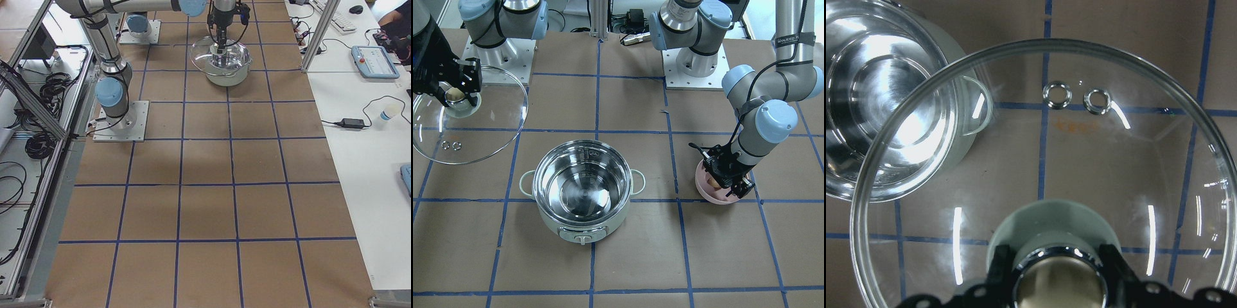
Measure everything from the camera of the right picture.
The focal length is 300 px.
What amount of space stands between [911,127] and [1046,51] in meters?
0.308

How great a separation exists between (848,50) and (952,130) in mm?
203

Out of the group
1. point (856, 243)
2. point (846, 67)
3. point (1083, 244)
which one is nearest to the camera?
point (1083, 244)

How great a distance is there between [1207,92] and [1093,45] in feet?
1.147

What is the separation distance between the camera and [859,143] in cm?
43.3

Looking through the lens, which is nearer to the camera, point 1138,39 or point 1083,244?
point 1083,244

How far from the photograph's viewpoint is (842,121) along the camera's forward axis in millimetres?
426

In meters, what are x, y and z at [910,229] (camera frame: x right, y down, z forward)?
(-0.183, 0.115, 0.436)

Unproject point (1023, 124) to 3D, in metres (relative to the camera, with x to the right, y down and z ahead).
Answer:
(-0.019, -0.042, 0.461)

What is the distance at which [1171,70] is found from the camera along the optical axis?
0.444 m

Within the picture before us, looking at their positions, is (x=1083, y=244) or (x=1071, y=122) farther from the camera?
(x=1071, y=122)

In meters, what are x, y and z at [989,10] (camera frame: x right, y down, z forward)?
(-0.068, -0.209, 0.438)

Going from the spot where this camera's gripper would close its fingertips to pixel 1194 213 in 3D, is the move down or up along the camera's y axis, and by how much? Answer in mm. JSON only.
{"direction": "down", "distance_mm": 36}

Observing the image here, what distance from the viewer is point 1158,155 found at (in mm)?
436

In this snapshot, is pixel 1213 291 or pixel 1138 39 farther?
pixel 1138 39

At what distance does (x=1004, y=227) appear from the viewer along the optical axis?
0.505ft

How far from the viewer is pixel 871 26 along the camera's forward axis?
37.2cm

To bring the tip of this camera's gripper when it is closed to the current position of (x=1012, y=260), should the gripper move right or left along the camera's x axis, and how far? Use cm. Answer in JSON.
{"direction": "left", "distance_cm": 2.2}

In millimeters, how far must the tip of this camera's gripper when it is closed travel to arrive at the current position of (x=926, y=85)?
129

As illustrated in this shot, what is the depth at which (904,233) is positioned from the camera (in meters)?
0.437

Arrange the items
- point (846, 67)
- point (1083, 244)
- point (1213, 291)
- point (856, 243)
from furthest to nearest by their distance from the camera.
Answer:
point (846, 67)
point (856, 243)
point (1083, 244)
point (1213, 291)

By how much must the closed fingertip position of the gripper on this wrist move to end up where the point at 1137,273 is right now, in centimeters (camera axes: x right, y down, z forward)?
(15.4, 13.7, 32.0)

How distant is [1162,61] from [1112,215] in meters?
0.244

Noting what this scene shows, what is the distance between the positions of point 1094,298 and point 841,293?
603 mm

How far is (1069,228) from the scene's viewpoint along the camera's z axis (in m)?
0.147

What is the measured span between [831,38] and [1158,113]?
43.4 cm

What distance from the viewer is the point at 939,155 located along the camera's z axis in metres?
0.354
